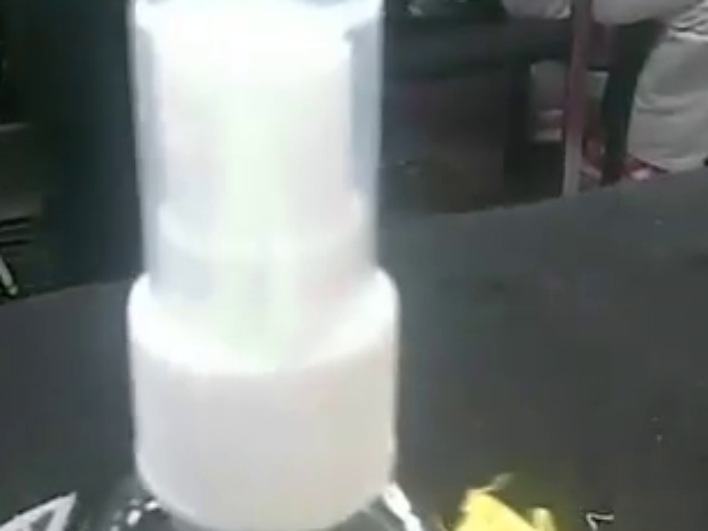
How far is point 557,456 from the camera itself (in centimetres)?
26.6

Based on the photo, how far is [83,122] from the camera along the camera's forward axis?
1.559 metres

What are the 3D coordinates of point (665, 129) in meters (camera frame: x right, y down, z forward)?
(0.535, -0.233, 1.928)

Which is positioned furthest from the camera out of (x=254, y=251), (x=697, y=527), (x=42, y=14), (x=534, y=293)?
(x=42, y=14)

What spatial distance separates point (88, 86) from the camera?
1532 mm

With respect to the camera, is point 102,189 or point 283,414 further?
point 102,189

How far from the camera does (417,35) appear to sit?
5.624 feet

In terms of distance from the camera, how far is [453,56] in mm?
1735

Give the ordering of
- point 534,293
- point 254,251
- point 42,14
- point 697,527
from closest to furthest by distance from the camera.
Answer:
point 254,251 < point 697,527 < point 534,293 < point 42,14

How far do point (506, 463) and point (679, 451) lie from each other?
42 mm

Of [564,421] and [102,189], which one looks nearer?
[564,421]

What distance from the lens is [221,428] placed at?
0.300ft

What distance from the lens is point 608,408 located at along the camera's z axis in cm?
28.4

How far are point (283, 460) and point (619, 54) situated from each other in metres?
1.923

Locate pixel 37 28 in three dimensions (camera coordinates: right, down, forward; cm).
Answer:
(-45.9, -34.6, 150.4)

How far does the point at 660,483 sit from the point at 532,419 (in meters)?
0.035

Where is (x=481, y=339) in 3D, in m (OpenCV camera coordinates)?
(0.037, 0.022, 0.312)

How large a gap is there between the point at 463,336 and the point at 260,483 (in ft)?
0.733

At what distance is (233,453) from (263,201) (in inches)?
0.91

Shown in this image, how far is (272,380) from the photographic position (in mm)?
90

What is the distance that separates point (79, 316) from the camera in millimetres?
324

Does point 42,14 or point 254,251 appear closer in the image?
point 254,251
